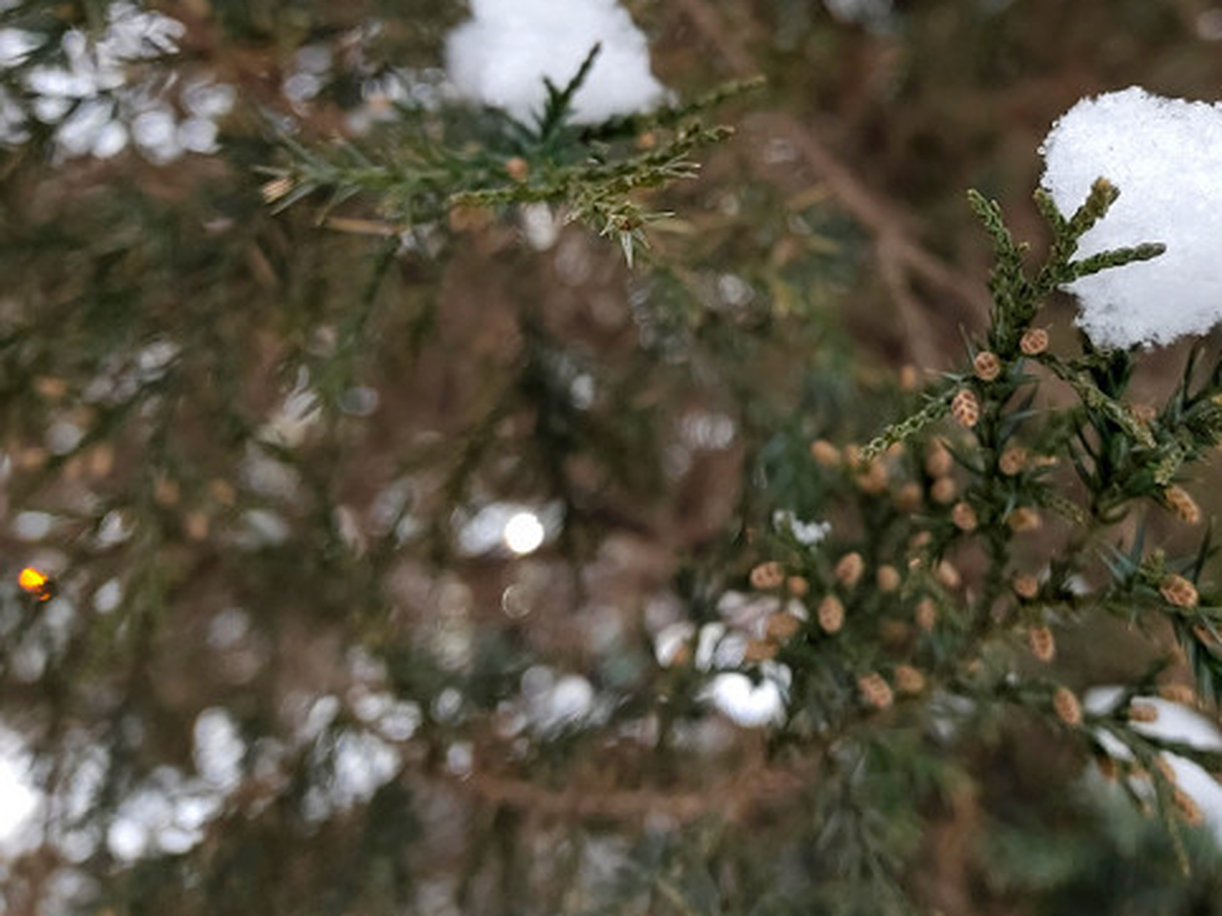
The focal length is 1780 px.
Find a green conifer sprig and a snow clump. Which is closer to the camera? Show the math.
Green conifer sprig: at (504, 165), depth ≈ 24.9 cm
Snow clump: at (1197, 208), depth ≈ 22.0 cm
Compare the depths: 22.0 < 24.9
Closer to the camera: snow clump
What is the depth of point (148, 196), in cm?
32.1
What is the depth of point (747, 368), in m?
0.334
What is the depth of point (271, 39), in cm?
29.9
